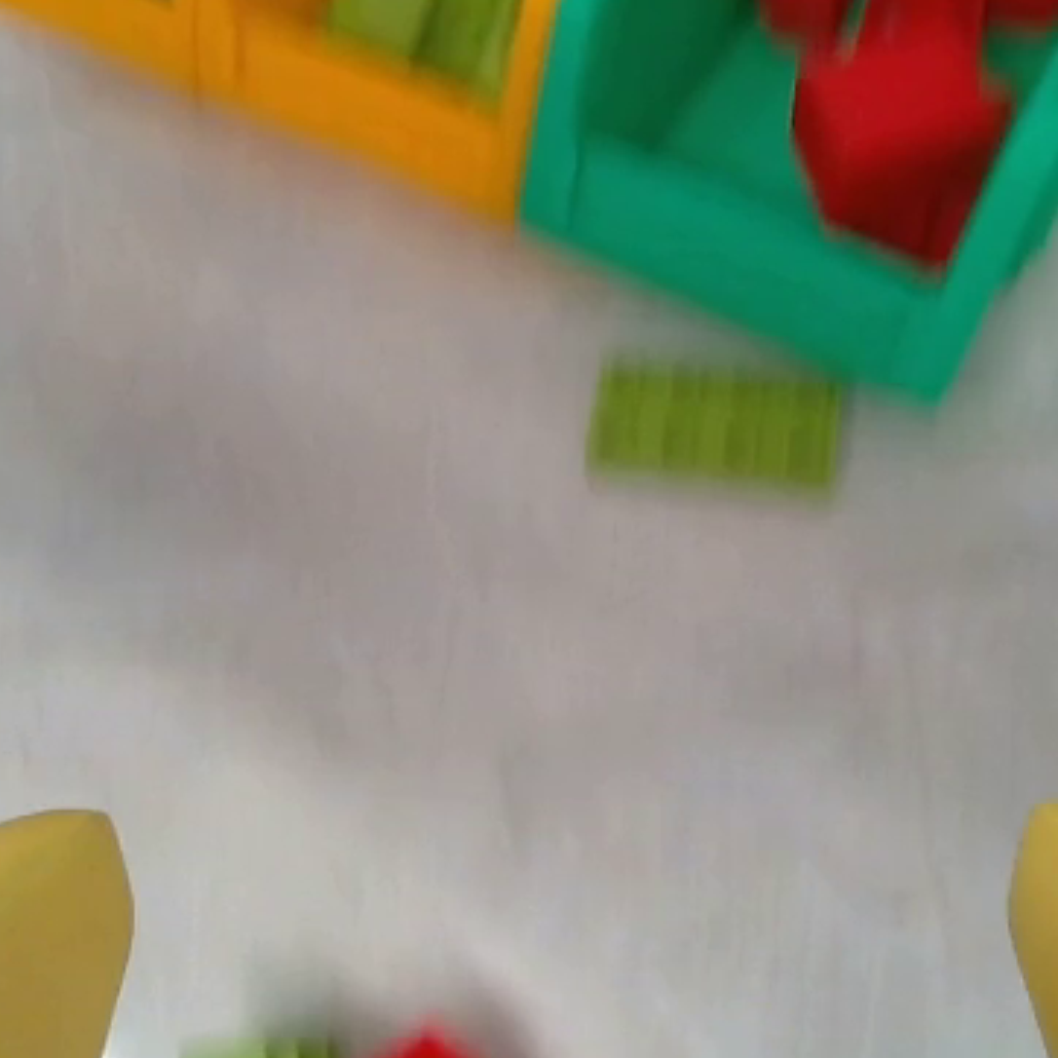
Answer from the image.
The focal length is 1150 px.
Question: How much length does the flat lime brick have? Use millimetres.
Answer: 65mm

Question: What's the z-distance of the flat lime brick from the camera? Use millimetres.
Answer: 297mm

